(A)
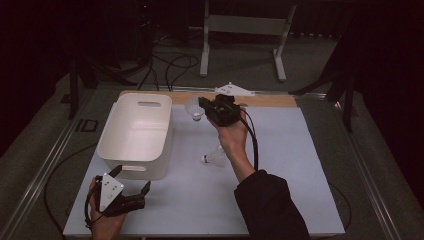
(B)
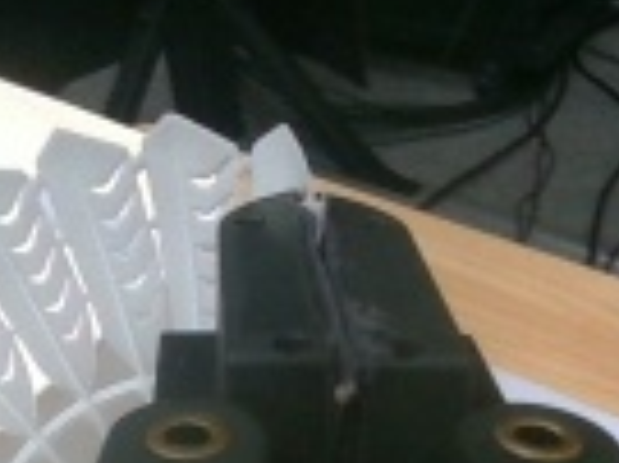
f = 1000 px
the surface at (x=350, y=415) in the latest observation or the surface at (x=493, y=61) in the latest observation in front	the surface at (x=350, y=415) in the latest observation
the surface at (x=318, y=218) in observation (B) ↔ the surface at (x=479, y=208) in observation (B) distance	1.41 m
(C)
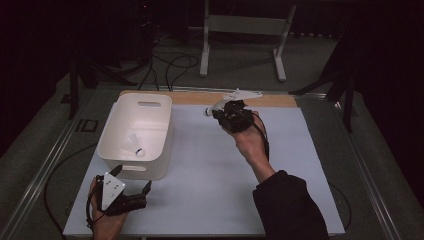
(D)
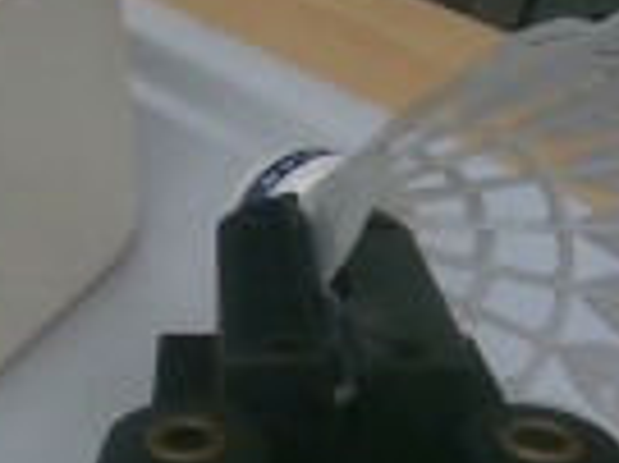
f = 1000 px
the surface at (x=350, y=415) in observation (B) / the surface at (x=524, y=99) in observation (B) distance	1.67 m
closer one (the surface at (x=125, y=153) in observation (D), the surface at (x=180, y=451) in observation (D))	the surface at (x=180, y=451) in observation (D)
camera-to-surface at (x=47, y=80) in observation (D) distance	0.27 m
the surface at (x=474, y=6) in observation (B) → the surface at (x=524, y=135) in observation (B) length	0.24 m
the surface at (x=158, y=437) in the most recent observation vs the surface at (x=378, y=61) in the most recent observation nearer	the surface at (x=158, y=437) in the most recent observation
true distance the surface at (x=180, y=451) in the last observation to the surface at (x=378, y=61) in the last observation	0.42 m
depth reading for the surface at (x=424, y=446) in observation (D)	0.08 m
